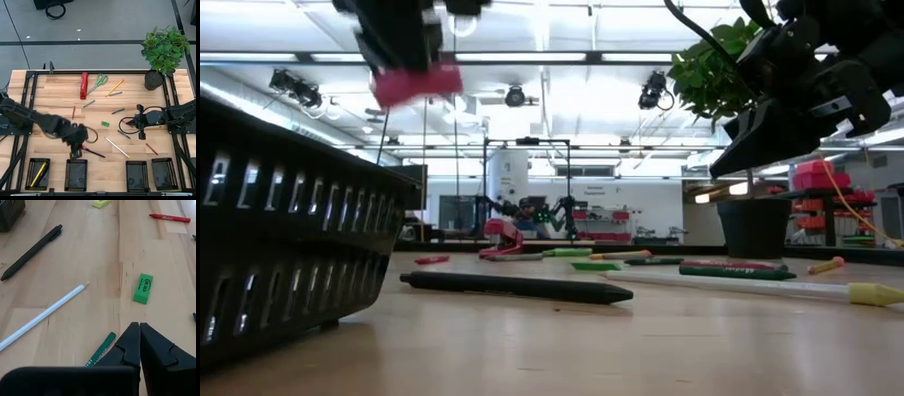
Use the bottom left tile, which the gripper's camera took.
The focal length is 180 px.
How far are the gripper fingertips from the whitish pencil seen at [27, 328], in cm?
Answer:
15.4 cm
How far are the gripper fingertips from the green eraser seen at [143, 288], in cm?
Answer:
14.3 cm
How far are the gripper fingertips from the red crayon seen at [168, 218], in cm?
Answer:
33.1 cm
